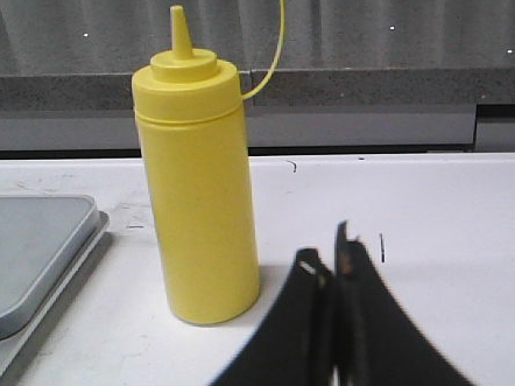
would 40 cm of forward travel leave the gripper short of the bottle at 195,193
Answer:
no
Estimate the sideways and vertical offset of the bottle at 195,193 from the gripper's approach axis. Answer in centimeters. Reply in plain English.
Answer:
To line the gripper up with the bottle at 195,193 in its own frame, it should move 7.8 cm left and 7.9 cm down.
